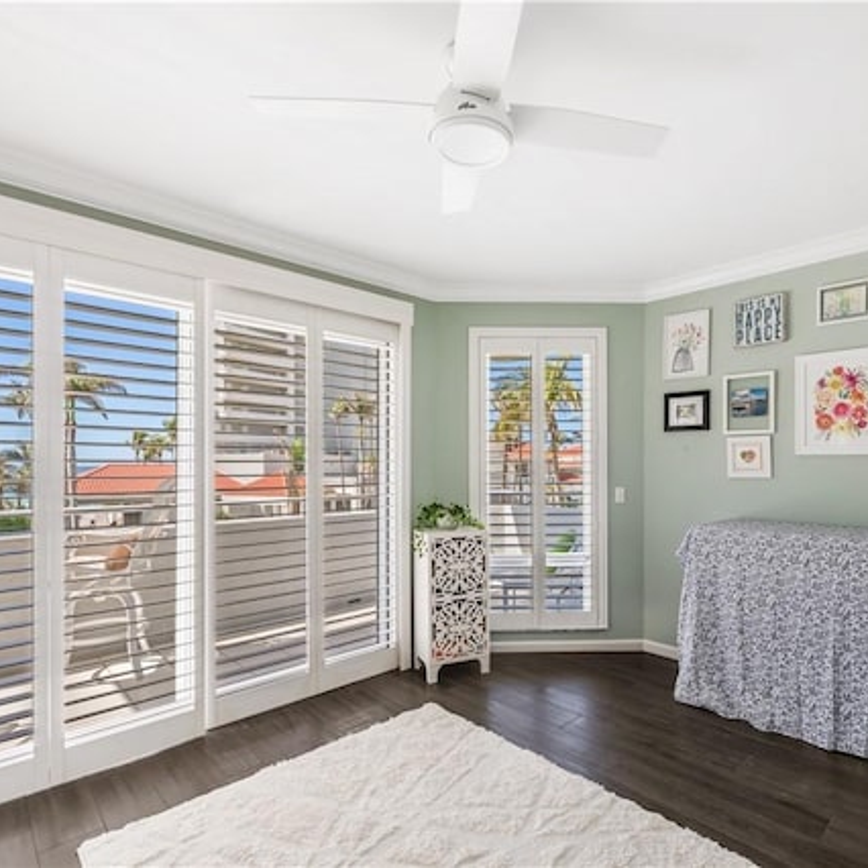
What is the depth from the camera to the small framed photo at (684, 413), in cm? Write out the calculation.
Opposite edges: (663, 411), (710, 411)
Actual size across the view ≈ 31.7 cm
Size in the image = 710 - 663 = 47 px
Focal length ≈ 600 px
Distance = focal length × actual size / size in the image = 600 × 31.7 / 47 = 404.7 cm
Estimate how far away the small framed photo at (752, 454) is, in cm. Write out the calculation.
Opposite edges: (726, 456), (772, 456)
Actual size across the view ≈ 28.3 cm
Size in the image = 772 - 726 = 46 px
Distance = focal length × actual size / size in the image = 600 × 28.3 / 46 = 369.1 cm
